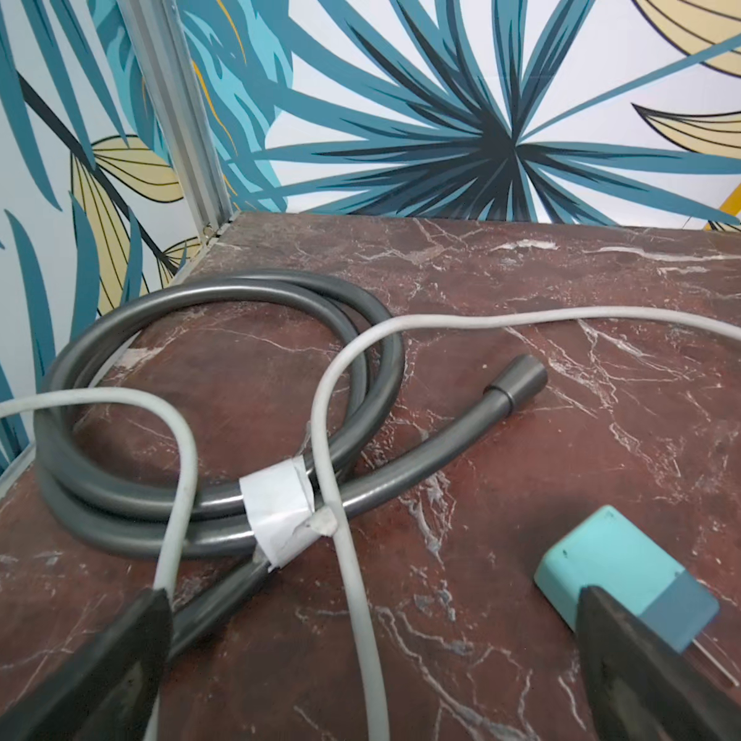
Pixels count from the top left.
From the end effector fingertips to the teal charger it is 11 cm.
